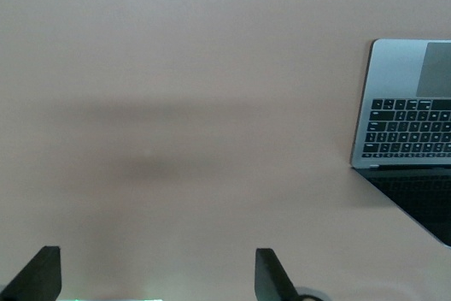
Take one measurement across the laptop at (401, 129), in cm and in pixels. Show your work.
Physical span ≈ 25.0 cm
Endpoints: (401, 39), (401, 208)
Span in the image = 208 − 39 = 169 px
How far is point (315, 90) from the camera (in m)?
0.514
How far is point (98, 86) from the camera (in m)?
0.491
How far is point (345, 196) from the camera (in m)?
0.574
